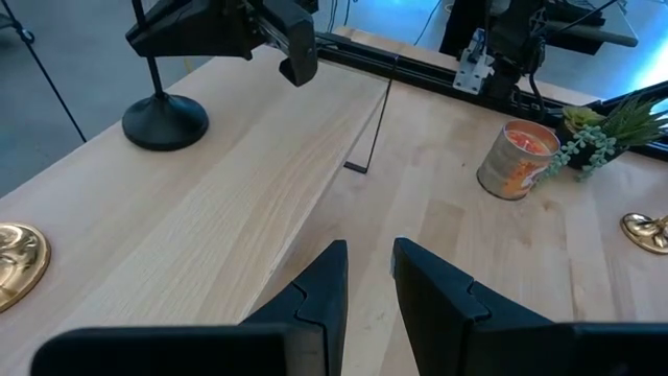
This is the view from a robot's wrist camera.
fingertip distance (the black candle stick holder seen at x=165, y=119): 24.1 centimeters
